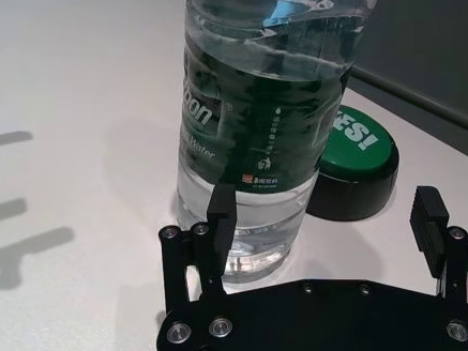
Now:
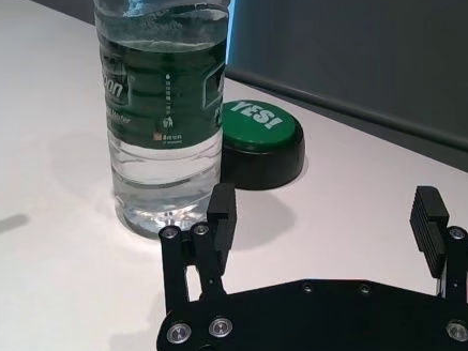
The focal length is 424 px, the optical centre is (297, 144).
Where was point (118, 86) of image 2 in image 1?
[206, 111]
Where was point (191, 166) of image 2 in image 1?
[280, 212]
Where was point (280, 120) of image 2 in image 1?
[375, 138]
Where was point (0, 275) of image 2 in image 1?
[37, 314]
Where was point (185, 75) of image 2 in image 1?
[300, 110]
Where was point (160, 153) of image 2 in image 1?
[247, 197]
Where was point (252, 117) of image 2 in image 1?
[343, 132]
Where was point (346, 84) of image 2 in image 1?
[416, 69]
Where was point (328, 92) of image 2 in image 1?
[393, 75]
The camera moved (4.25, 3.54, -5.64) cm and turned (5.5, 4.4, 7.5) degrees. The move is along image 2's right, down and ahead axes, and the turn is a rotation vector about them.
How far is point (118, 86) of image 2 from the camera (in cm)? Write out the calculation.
Same point in image 1: (206, 111)
Lens distortion: small
With the camera's turn undone = (206, 111) rotated by (-5.5, -4.4, -7.5) degrees = (171, 166)
Parallax in y = 166 - 86 = 80 px
Pixels from centre = 166 - 144 = 22 px
Depth = (focal length · move down - pixels from centre · move ahead) / parallax = (424 · 3.54 - 22 · (-5.64)) / 80 = (1500.96 - (-124.08)) / 80 = 1625.04 / 80 = 20.3 cm
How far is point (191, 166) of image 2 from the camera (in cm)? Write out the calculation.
Same point in image 1: (280, 212)
Lens distortion: small
With the camera's turn undone = (280, 212) rotated by (-5.5, -4.4, -7.5) degrees = (259, 259)
Parallax in y = 259 - 166 = 93 px
Pixels from centre = 259 - 144 = 115 px
Depth = (focal length · move down - pixels from centre · move ahead) / parallax = (424 · 3.54 - 115 · (-5.64)) / 93 = (1500.96 - (-648.6)) / 93 = 2149.56 / 93 = 23.1 cm
